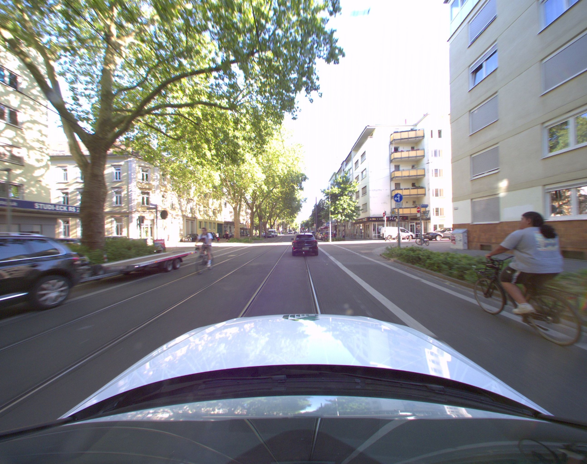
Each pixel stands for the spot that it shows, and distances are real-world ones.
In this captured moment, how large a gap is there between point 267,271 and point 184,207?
37877 millimetres

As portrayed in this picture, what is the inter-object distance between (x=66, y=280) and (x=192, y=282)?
9.32 ft

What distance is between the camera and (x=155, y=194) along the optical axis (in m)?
32.7

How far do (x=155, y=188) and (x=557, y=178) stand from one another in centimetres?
3996

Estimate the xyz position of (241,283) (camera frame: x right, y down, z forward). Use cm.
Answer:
(-168, 156, 663)

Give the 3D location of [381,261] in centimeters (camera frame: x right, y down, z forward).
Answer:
(421, 153, 1096)

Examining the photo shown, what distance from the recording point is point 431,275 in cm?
790

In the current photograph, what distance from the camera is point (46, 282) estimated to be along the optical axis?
4.88 m

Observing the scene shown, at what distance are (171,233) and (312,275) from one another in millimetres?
36506

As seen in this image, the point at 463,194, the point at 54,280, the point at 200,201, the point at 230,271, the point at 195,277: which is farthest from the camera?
the point at 200,201

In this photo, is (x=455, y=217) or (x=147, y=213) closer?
(x=455, y=217)

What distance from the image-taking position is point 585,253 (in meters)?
8.40

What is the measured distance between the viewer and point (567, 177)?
890cm

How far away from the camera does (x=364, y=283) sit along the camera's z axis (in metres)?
6.63

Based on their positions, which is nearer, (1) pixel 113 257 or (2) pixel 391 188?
(1) pixel 113 257

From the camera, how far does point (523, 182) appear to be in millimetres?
10598

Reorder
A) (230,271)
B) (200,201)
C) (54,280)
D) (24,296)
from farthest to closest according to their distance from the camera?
(200,201)
(230,271)
(54,280)
(24,296)

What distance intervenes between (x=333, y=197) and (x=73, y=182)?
36.9m

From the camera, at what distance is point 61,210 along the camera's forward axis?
18.2 meters

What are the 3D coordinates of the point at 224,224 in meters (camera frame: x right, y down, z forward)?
(-24.68, -2.13, 74.12)

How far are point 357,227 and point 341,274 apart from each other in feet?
111

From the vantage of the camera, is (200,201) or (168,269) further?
(200,201)

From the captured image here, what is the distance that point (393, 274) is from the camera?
7.87 m
